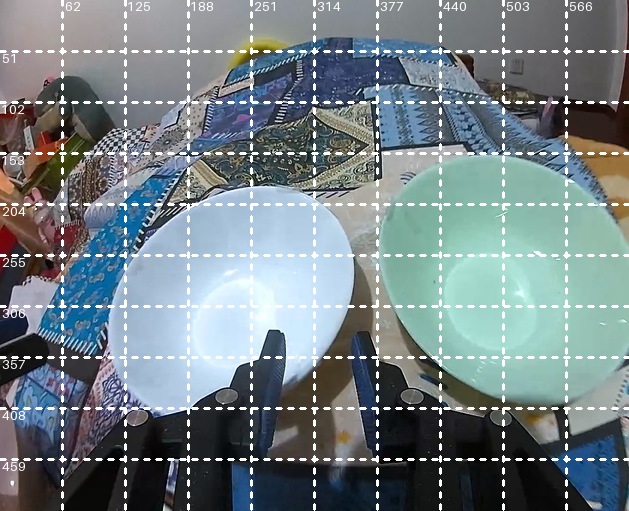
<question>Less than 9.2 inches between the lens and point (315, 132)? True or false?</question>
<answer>false</answer>
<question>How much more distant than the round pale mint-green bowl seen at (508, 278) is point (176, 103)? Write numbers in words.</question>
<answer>forty-three inches</answer>
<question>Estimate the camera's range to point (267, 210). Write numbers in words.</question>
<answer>seven inches</answer>
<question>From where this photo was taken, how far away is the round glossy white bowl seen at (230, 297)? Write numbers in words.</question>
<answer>seven inches</answer>
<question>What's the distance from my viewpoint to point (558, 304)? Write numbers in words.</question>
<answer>five inches</answer>
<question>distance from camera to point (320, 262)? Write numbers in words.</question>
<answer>six inches</answer>
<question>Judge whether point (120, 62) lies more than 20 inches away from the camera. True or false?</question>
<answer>true</answer>
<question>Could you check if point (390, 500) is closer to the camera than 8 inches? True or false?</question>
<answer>true</answer>
